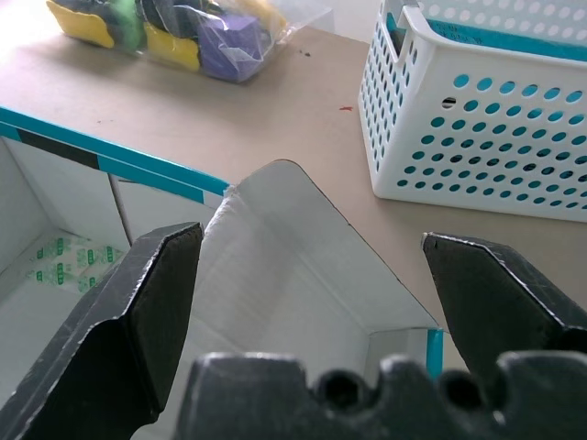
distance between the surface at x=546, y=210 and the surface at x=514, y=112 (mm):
115
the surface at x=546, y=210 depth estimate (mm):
307
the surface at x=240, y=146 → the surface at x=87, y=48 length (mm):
237
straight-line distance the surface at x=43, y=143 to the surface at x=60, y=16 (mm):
267
